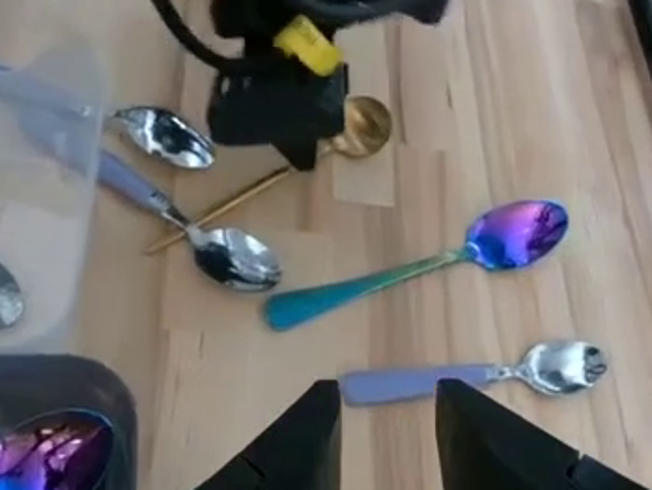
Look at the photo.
[request] Please say distance from gripper finger tip until the silver spoon near (561, 369).
[reply] 0.273 m
[request] Looking at the image, how far left or right of the fingertips is the iridescent spoon near (520, 229)?
[reply] 0.099 m right
[request] How much further along its pointing direction must the tool tip go to reach the level of the iridescent spoon near (520, 229)?
[reply] 0.265 m
[request] Tell me the gap between the fingertips and the gold spoon near (367, 137).
[reply] 0.310 m
